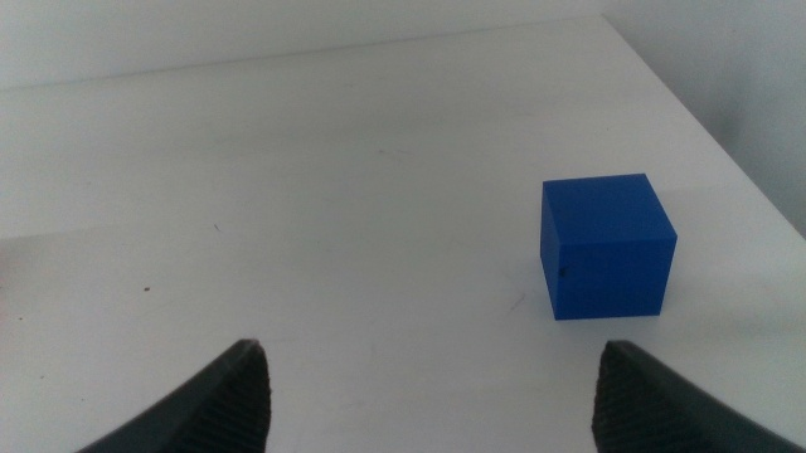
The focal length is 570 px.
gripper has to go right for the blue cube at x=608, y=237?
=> Yes.
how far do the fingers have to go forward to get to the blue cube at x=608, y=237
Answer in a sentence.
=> In the pointing direction, the distance still to close between the jaws and the blue cube at x=608, y=237 is 13.8 centimeters.
